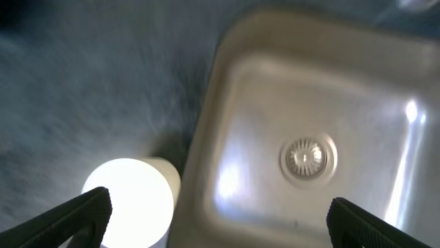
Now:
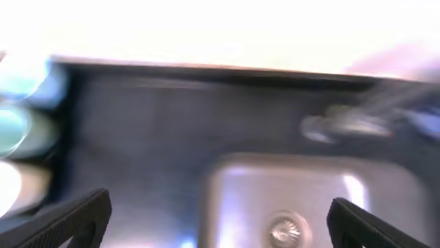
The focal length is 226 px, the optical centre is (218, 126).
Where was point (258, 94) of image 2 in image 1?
out of view
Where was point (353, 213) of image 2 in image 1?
on the gripper
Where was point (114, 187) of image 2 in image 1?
[86, 22]
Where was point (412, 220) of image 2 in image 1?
out of view
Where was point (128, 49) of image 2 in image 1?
out of view
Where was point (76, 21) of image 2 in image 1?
out of view
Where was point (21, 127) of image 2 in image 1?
out of view
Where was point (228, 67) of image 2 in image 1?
out of view
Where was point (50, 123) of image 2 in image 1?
out of view
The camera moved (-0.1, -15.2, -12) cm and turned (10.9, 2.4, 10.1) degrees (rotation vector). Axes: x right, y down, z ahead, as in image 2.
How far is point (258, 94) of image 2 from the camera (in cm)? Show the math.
Same point in image 1: out of view, so can't triangulate
Depth ~ 44.0 cm
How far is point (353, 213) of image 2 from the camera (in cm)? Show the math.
Same point in image 1: it moves with the camera, so can't triangulate
Depth ~ 8.0 cm
